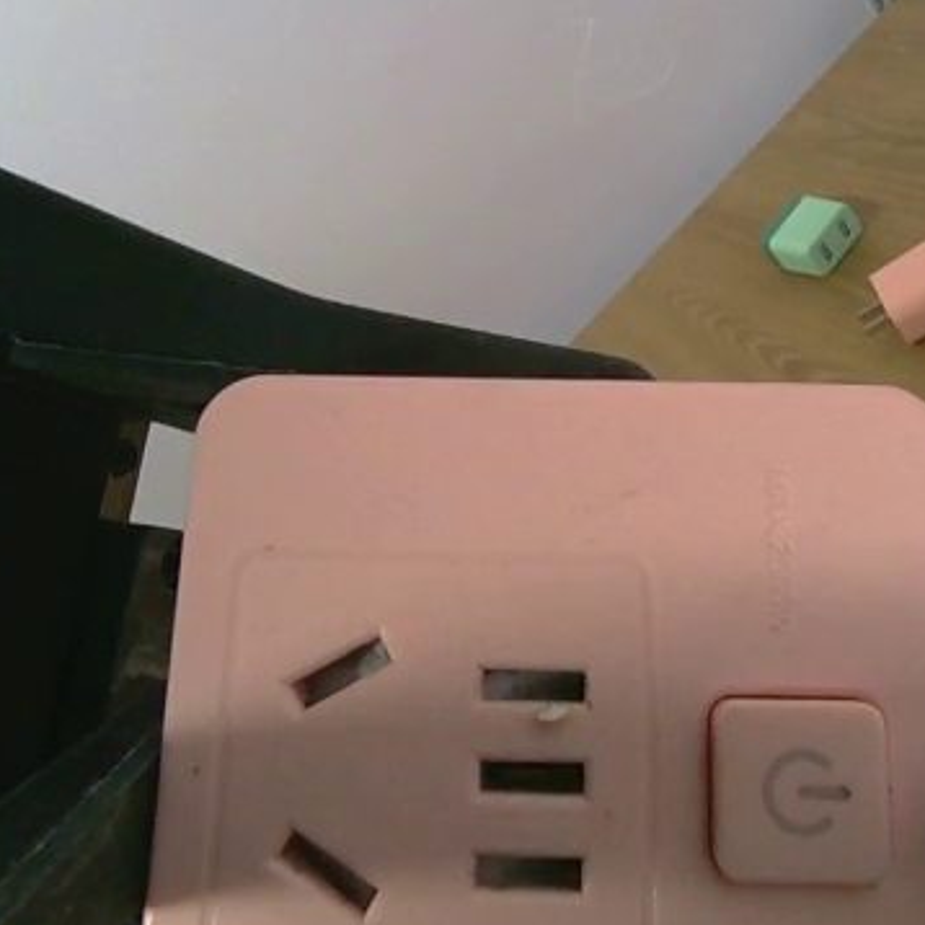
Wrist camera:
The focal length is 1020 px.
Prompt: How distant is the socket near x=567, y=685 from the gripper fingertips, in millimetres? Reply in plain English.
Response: The socket near x=567, y=685 lies roughly 22 millimetres from the fingertips.

